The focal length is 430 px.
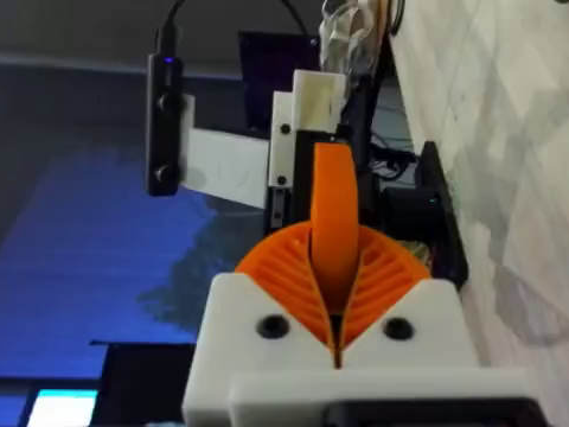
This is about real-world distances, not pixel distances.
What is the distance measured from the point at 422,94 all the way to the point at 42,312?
8.187 ft

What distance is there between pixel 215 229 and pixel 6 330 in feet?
3.887

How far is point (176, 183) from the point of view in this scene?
41.1 cm

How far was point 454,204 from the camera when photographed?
0.463m

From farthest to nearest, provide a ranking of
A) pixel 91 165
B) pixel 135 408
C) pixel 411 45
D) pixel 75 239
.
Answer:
pixel 91 165 → pixel 75 239 → pixel 135 408 → pixel 411 45

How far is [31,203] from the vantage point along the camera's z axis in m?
2.749

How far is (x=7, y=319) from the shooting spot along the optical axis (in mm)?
2461

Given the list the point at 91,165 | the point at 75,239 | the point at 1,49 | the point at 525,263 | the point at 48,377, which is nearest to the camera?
the point at 525,263

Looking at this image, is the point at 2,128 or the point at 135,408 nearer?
the point at 135,408

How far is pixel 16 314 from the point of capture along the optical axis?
2469mm

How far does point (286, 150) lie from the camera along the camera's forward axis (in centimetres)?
33.5

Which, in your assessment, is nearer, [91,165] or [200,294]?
[200,294]

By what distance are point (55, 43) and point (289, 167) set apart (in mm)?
3336

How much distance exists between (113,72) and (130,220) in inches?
47.11

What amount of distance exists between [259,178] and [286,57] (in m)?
1.635

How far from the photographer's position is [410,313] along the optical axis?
4.64 inches

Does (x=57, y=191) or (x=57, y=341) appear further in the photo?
(x=57, y=191)

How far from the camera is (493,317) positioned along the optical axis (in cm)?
36.0

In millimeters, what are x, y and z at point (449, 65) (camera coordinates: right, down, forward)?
(195, -175, 495)

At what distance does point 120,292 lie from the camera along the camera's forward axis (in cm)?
251.9

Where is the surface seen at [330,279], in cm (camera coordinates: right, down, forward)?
(1.6, 2.3, 14.9)

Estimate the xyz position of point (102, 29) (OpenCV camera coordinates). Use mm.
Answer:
(-1184, -1210, 2943)

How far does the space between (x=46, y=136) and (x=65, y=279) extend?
3.304 ft
